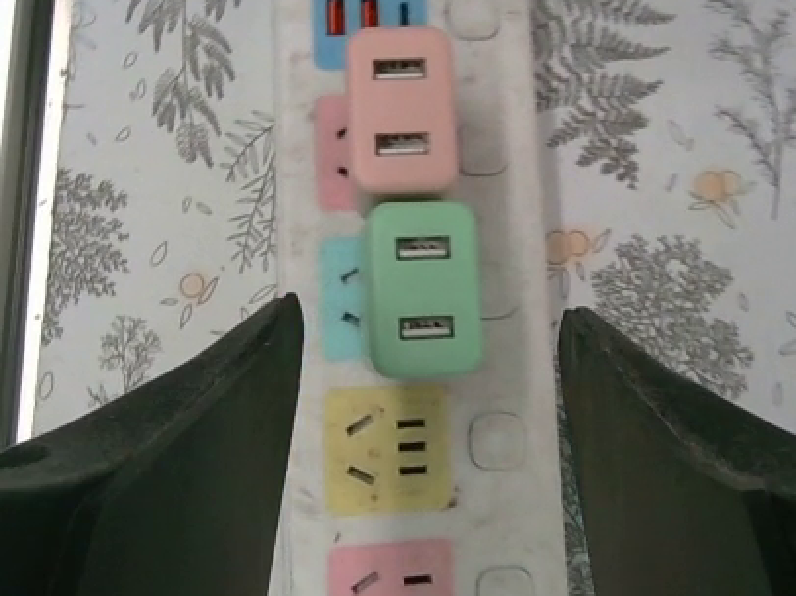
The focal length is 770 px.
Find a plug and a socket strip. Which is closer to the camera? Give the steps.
Plug: pixel (402, 102), depth ≈ 17.9 cm
Socket strip: pixel (495, 540), depth ≈ 21.2 cm
Comparison: 17.9 < 21.2
Closer: plug
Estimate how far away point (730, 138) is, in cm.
27.2
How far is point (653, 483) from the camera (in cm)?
8.4
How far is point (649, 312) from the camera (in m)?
0.259
